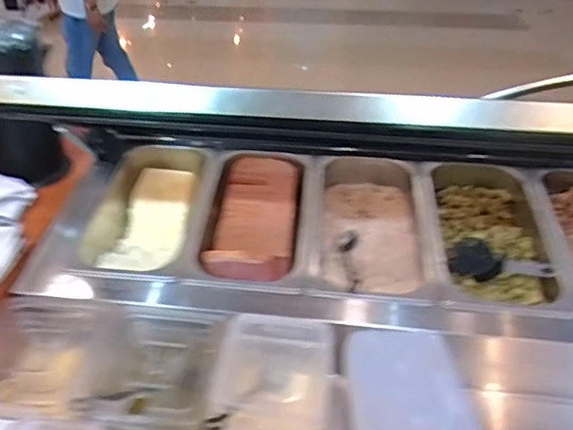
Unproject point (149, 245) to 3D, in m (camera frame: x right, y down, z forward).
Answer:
(-0.225, 0.050, 0.862)

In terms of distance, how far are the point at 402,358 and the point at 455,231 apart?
0.31m

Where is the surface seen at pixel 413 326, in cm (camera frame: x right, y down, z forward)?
(15.9, 14.1, 68.4)

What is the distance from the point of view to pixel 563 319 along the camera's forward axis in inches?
26.63

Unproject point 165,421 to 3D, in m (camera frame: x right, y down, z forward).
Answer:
(-0.126, 0.214, 0.543)

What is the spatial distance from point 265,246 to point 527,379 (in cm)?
37.8

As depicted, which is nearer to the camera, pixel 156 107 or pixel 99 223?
pixel 156 107

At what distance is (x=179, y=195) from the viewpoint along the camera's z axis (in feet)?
2.90

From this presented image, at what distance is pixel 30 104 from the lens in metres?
0.58

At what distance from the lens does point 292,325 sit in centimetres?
65.6

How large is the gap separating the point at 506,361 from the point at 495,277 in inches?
4.86

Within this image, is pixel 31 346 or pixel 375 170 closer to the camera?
pixel 31 346

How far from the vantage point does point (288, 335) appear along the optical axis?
64.2cm

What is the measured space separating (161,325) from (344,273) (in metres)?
0.27

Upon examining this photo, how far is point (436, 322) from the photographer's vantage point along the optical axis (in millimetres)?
686

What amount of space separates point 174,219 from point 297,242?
0.697 ft

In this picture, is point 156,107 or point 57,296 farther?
point 57,296

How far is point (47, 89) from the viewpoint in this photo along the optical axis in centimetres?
58.2

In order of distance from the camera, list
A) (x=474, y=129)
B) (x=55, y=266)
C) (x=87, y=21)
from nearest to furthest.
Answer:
(x=474, y=129)
(x=55, y=266)
(x=87, y=21)

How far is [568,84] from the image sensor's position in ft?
1.82

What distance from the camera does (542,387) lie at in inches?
27.71

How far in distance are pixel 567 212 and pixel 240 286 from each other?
527mm

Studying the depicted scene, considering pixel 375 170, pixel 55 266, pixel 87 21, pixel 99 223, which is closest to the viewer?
pixel 55 266
